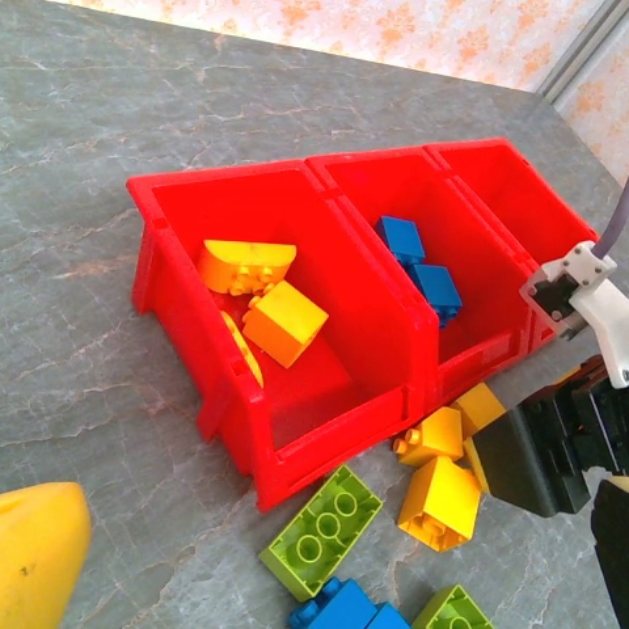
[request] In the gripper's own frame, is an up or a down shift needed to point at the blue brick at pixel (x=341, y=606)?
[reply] down
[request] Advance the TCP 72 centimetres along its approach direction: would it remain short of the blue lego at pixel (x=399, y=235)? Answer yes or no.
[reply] no
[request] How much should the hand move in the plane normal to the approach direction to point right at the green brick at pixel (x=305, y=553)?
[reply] left: 1.5 centimetres / down: 14.9 centimetres
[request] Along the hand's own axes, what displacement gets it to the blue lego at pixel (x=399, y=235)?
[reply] right: 4.8 centimetres / down: 4.8 centimetres / forward: 32.4 centimetres
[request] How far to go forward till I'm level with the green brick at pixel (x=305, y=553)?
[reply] 11.1 centimetres
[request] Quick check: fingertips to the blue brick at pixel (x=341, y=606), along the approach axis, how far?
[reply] 8.6 centimetres
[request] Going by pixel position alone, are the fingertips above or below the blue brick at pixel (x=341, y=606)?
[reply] above
